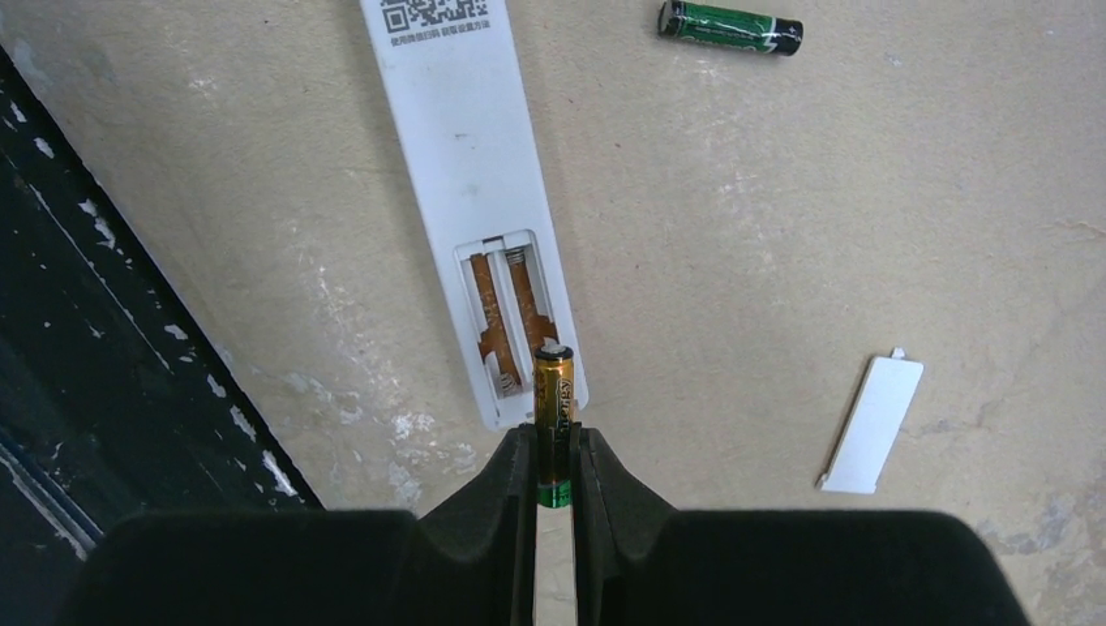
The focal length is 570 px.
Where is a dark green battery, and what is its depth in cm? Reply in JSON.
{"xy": [731, 25], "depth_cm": 16.4}
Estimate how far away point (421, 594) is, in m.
0.031
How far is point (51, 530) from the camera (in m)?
0.178
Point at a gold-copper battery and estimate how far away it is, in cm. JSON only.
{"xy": [554, 391], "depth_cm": 13.5}
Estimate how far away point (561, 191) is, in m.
0.179
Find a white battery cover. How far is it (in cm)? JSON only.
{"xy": [873, 425], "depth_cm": 22.8}
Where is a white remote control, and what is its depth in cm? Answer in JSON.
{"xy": [450, 123], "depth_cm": 14.7}
